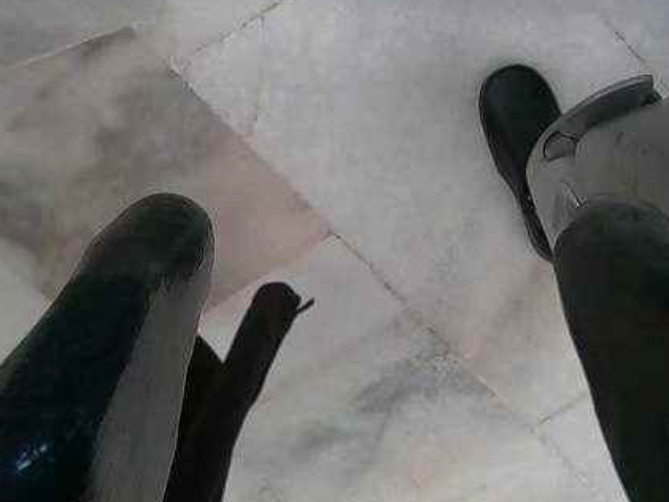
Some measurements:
Query: Which is the far one, the point at column 444, row 440 or the floor at pixel column 350, row 97?
Result: the point at column 444, row 440
Query: Please verify whether the lens is less than 30 cm from the point at column 526, row 16.
Result: no
Query: I'm wondering how far the floor at pixel column 350, row 97 is from the point at column 526, row 16.
Result: 17.4 cm
Query: How far apart are the point at column 290, row 0 and the point at column 202, row 83 in real space, point to point?
Result: 11.5 cm
Query: Estimate depth: the point at column 13, row 213.
Result: 68.3 cm
Query: What's the depth to the point at column 290, row 0?
Result: 57.7 cm
Query: What depth would a depth sensor at the camera report for the point at column 202, row 83?
Result: 61.1 cm
Query: What's the camera's distance to the point at column 318, row 189?
Result: 63.0 cm
